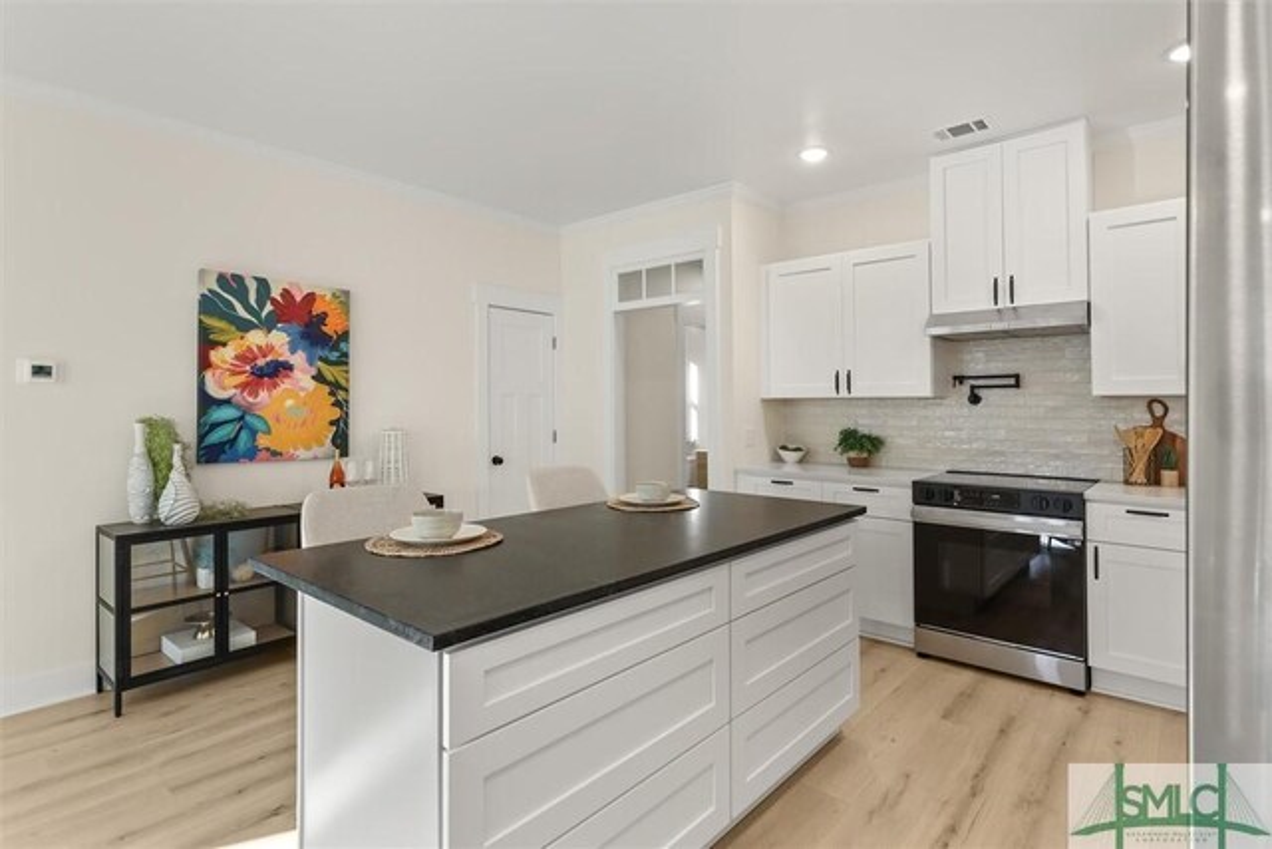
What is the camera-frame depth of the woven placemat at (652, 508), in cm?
250.2
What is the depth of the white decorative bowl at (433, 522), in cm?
184.3
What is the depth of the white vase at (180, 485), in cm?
305.1
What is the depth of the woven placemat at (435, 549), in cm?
181.2
